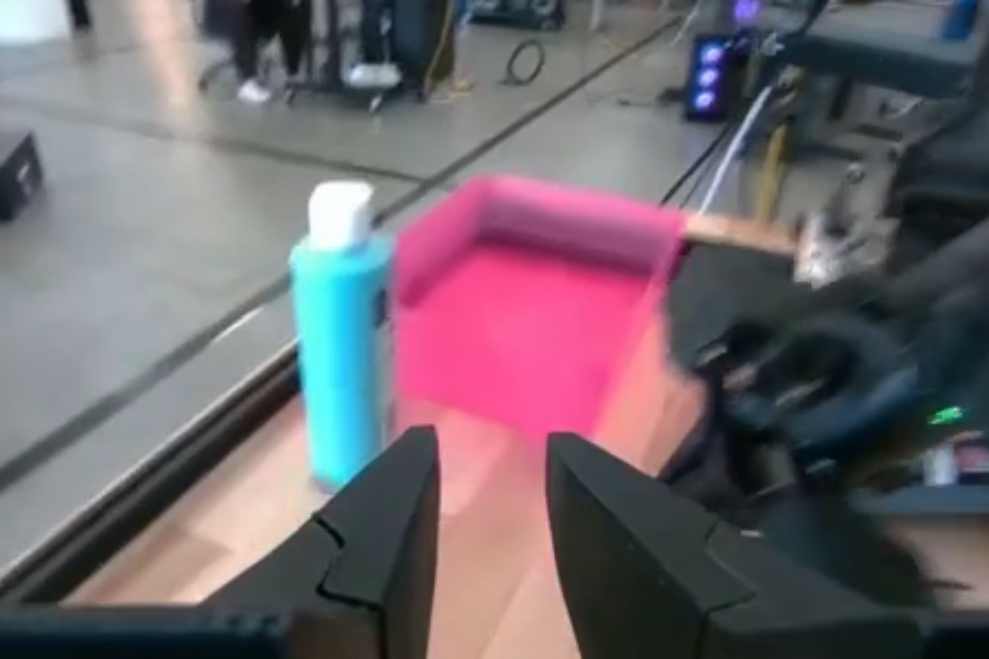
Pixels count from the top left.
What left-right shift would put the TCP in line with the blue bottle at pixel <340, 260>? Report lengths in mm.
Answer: 51 millimeters left
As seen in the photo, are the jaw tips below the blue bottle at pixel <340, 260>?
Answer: yes
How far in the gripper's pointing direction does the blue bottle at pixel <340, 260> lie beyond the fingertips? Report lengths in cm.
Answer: ~22.5 centimeters
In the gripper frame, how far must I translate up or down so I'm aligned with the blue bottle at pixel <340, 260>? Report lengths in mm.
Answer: 26 millimeters down
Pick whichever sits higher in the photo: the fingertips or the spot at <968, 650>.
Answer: the fingertips
